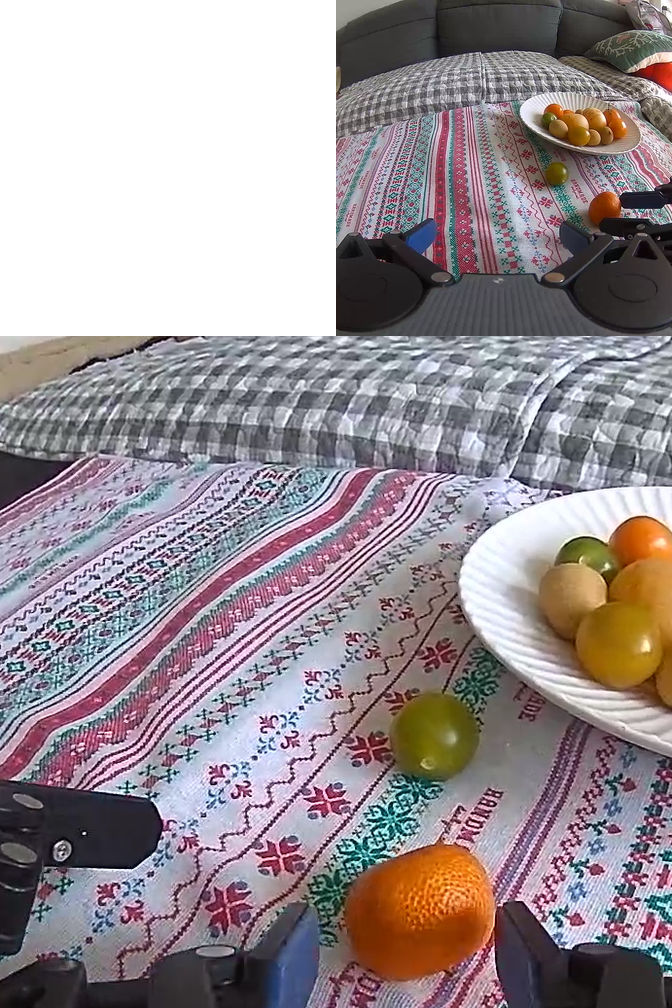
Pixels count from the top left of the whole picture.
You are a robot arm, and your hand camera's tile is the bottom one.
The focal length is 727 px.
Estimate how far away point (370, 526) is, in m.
0.393
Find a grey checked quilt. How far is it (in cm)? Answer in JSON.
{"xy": [413, 383], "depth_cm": 45.0}
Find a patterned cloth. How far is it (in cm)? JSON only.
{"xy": [179, 635], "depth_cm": 31.3}
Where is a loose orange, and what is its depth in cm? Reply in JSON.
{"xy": [422, 913], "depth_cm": 15.9}
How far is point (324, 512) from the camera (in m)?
0.414
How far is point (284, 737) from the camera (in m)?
0.258
